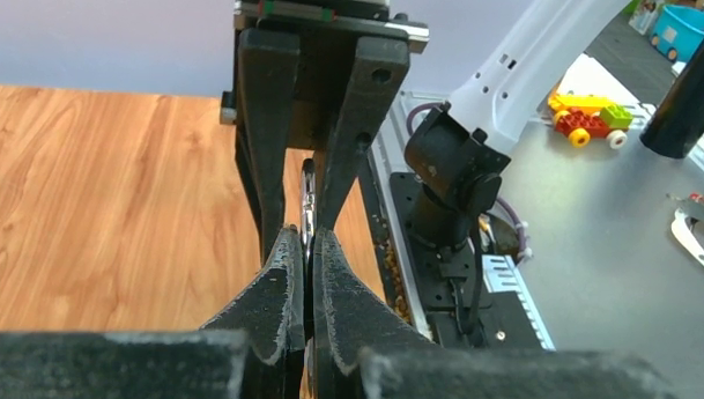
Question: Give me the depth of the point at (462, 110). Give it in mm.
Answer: Around 460 mm.

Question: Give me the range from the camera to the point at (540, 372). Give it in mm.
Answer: Close to 34 mm.

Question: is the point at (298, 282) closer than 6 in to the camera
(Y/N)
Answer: Y

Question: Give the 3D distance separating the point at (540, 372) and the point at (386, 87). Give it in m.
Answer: I'd say 0.174 m.

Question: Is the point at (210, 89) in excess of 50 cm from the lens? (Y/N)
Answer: Y

